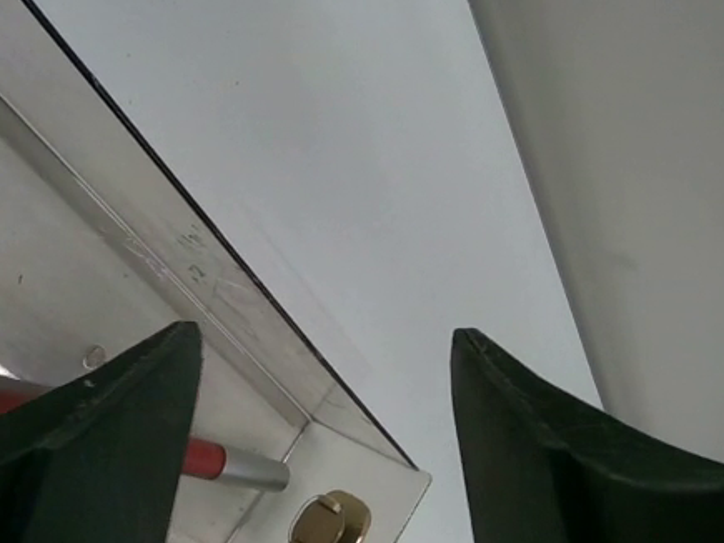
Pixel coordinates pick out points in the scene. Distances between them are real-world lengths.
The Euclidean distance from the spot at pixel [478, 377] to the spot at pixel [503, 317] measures 11.7 inches.
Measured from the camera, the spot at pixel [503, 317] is 16.2 inches away.
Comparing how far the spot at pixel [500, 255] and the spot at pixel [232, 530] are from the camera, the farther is the spot at pixel [500, 255].
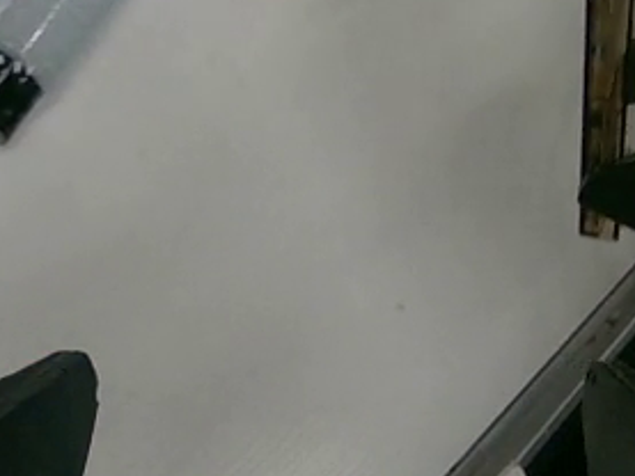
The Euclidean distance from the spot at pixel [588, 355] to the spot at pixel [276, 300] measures 9.0 inches.
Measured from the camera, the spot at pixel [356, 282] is 15.7 inches away.
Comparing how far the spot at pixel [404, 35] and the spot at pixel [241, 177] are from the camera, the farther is the spot at pixel [404, 35].
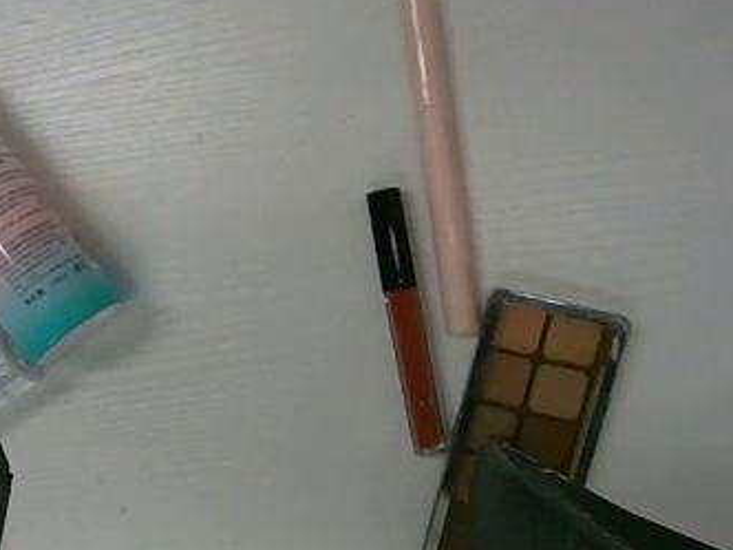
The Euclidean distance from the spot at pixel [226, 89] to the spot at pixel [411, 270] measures 4.0 inches.
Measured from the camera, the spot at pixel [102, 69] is 13.5 inches away.
